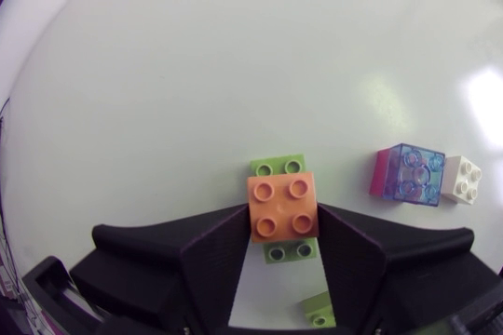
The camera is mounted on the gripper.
Is the small white brick at (461,180) most distant from the right or left edge of the photo?
A) left
B) right
A
Which piece, left or right, would the small white brick at (461,180) land in if the picture were sliced top to bottom at a point between the longer green brick at (281,167) and the small white brick at (461,180)?
A) right
B) left
A
